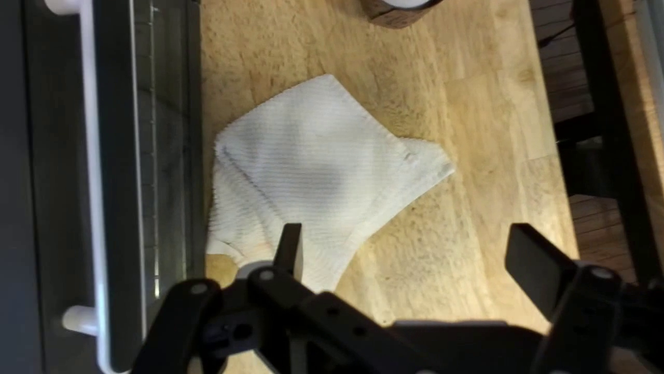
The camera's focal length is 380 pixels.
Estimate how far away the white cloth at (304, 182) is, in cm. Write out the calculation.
Actual span: about 20.2 cm
Edge pixels: (230, 256), (372, 117)
Span in pixels = sqrt((372 - 230)^2 + (256 - 117)^2) = 199 px
Depth = focal length * actual span / span in pixels = 380 * 20.2 / 199 = 38.6 cm
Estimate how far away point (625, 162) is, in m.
0.512
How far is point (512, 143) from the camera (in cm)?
40.1
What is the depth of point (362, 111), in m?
0.379
